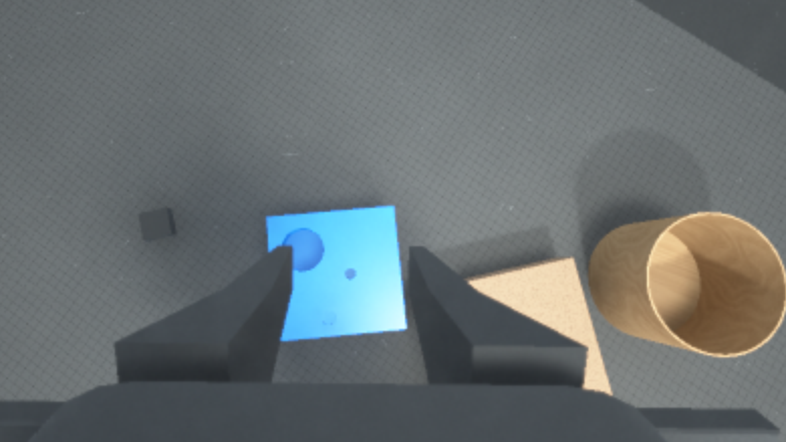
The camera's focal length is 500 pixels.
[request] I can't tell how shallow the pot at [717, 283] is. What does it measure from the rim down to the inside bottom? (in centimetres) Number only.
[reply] 9.4
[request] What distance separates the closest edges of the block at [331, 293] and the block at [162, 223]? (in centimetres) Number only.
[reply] 9.5
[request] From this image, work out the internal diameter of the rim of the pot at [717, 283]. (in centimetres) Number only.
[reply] 10.9
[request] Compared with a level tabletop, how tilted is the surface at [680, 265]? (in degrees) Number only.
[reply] 0
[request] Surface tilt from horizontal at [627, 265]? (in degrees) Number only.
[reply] 89
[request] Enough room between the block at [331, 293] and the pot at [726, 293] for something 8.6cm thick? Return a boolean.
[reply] True
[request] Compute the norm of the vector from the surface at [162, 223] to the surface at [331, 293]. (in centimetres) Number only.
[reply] 17.7
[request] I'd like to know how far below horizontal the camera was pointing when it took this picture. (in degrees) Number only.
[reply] 82
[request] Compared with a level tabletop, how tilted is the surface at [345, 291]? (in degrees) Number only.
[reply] 0
